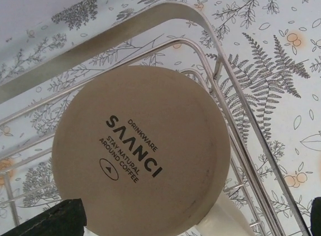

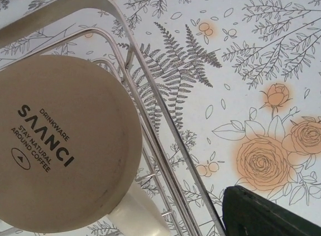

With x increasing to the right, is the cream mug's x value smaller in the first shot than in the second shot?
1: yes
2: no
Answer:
2
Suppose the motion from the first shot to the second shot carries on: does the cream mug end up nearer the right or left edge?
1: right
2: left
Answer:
2
